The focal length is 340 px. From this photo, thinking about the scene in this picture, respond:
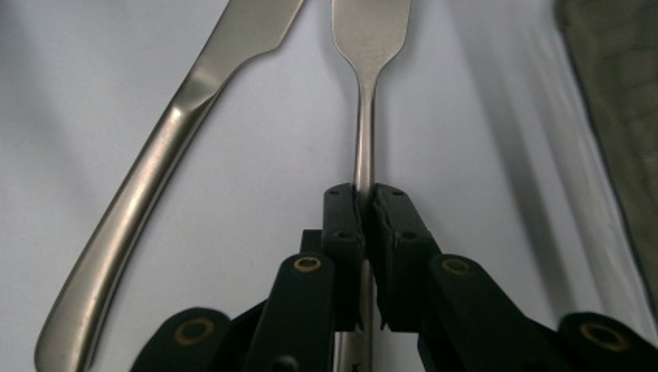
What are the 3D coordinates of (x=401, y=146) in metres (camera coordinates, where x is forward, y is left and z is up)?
(0.111, -0.024, 0.013)

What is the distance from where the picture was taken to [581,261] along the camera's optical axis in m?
0.113

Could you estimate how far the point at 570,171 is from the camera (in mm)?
111

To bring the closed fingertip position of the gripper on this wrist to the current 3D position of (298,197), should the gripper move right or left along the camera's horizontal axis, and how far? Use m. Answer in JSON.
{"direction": "left", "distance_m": 0.019}

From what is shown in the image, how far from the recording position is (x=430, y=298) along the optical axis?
0.209ft

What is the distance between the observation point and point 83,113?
0.111 meters

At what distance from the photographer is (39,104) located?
11.1cm

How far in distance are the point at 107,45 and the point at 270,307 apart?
0.106 metres

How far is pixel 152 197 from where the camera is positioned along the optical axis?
0.363ft

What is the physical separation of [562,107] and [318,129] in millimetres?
80

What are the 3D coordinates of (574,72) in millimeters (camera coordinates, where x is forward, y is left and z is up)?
(107, -79, 36)

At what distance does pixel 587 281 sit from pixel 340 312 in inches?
3.70

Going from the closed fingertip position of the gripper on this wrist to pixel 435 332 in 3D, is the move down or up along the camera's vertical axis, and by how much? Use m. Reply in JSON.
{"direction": "down", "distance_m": 0.021}

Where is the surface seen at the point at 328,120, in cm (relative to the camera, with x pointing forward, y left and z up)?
(11.0, 0.0, 2.2)

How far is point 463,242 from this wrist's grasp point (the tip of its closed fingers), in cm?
3.8

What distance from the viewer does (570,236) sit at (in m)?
0.112

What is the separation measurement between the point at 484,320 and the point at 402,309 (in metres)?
0.023

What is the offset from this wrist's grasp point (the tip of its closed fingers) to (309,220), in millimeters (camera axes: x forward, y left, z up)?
(0, 15, -5)

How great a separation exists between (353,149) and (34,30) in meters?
0.111

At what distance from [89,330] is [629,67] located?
18.6cm

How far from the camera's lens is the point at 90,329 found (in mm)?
114

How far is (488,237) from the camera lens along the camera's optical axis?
113 mm
